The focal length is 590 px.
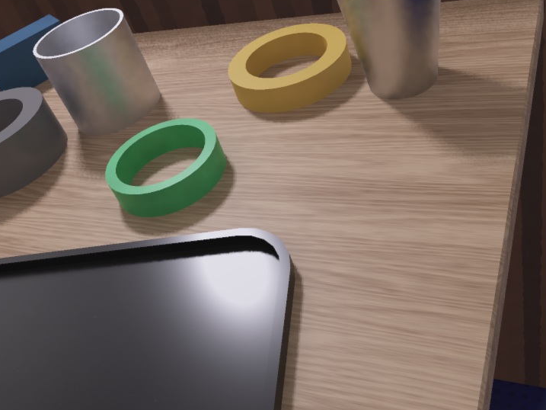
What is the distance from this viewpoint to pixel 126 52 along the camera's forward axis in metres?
0.54

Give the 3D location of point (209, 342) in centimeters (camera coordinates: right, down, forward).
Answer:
(-3.7, 7.9, 34.3)

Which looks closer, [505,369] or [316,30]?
[316,30]

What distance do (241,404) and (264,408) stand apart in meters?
0.02

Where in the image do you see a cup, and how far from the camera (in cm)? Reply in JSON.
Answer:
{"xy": [393, 27], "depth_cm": 42.1}

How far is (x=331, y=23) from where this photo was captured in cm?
60.3

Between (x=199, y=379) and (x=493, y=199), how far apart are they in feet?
0.68

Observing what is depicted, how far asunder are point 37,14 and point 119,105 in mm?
520

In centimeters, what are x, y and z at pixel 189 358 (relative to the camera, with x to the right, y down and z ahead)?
(-4.8, 8.8, 33.8)

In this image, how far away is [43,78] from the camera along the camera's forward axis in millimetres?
704

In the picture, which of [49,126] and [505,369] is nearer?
[49,126]

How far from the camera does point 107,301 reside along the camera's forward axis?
39.2 centimetres

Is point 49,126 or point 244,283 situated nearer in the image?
point 244,283

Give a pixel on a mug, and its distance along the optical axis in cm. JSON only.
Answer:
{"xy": [98, 72], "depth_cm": 52.5}

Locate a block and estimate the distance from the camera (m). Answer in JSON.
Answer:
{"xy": [17, 56], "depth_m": 0.677}

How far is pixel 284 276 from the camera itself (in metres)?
0.35

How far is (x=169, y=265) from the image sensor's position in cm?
40.0

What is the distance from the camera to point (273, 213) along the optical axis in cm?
41.5

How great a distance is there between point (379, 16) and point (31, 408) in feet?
1.11

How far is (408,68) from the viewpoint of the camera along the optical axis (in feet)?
1.47
